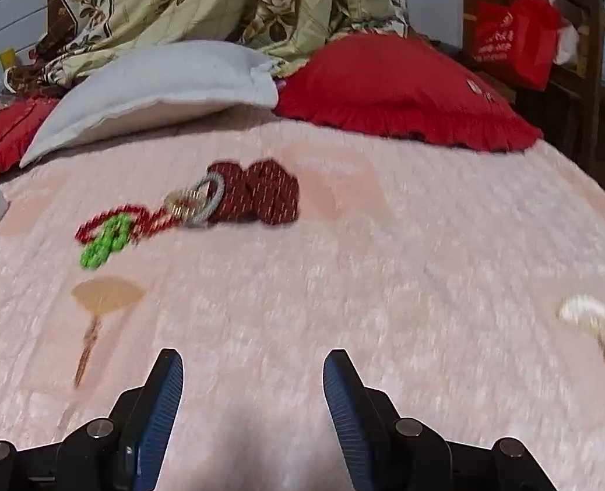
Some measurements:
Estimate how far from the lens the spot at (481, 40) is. Roughly 98.0 cm.
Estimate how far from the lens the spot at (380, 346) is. Roughly 21.2 cm.
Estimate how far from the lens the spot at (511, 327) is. Roughly 21.6 cm.
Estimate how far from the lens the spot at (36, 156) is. Roughly 44.4 cm.
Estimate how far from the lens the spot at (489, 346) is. Roughly 20.6 cm.
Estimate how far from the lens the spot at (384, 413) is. Roughly 8.1 cm.
